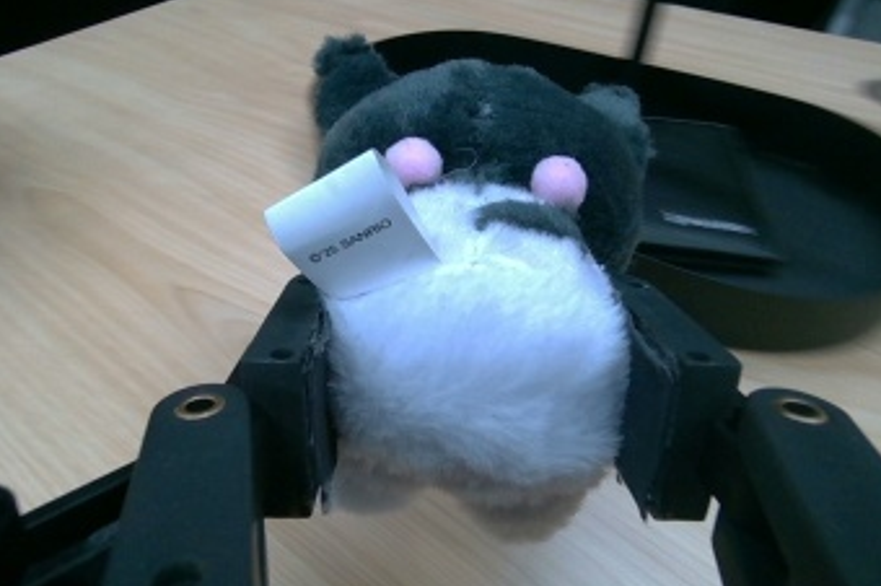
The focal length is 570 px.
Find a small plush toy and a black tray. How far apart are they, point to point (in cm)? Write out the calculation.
Small plush toy: pixel (478, 351), depth ≈ 7.5 cm
Black tray: pixel (853, 200), depth ≈ 26.1 cm
Difference in the image plane ≈ 20.1 cm
Depth difference = 26.1 − 7.5 = 18.6 cm
Total distance = √(difference in the image plane² + depth difference²) = √(20.1² + 18.6²) = 27.4 cm
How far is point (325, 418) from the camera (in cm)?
7.8
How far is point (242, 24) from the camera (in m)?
0.458
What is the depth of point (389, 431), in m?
0.079
